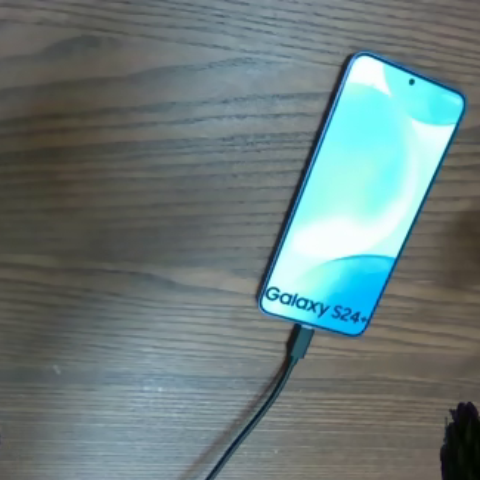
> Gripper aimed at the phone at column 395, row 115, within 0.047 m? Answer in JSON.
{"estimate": false}
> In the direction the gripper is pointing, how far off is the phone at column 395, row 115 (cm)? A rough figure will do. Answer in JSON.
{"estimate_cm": 21}
